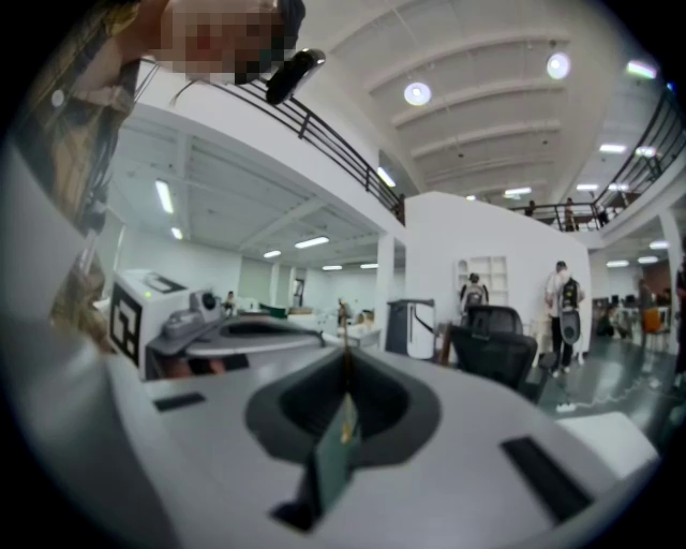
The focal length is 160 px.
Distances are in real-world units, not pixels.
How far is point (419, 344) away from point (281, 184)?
10.298 feet

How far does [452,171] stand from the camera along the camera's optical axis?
15.436ft

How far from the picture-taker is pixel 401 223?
374.8 cm

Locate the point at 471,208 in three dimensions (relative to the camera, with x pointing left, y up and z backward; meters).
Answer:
(-2.559, 1.280, -2.745)

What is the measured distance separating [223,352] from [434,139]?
6407mm

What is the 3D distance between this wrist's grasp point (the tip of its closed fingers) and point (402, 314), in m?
2.38

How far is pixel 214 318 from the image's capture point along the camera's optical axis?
0.430 ft

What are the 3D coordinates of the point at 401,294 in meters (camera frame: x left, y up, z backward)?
(-1.728, -0.779, -5.005)

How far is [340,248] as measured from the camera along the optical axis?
4.73 meters

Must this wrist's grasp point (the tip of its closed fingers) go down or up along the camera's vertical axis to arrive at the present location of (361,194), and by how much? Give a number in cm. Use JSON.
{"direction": "up", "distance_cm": 132.0}

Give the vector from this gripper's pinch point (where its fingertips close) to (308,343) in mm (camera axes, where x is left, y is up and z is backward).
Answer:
(24, -5, -11)

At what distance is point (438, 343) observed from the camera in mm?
2473

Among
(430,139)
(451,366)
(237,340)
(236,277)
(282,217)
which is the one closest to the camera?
(237,340)

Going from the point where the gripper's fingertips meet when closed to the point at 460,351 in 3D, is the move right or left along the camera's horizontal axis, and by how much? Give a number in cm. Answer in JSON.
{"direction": "right", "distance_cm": 67.5}

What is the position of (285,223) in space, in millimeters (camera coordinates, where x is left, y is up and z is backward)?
(1267, 952, -3097)

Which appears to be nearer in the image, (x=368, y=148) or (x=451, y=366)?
(x=451, y=366)

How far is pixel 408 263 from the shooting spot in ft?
11.44

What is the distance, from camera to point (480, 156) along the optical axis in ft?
12.23

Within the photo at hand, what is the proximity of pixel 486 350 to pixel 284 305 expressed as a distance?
7.54 metres

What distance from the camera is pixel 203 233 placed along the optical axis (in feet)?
12.50

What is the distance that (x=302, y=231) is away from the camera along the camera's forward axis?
3872mm

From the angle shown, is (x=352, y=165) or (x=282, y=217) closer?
(x=352, y=165)

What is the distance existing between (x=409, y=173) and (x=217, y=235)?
616.7 centimetres

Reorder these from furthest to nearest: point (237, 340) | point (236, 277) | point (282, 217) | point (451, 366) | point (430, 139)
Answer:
1. point (236, 277)
2. point (430, 139)
3. point (282, 217)
4. point (451, 366)
5. point (237, 340)

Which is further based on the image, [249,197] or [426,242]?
[426,242]

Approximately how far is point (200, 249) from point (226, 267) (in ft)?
3.81

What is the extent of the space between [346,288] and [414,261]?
406.6 centimetres
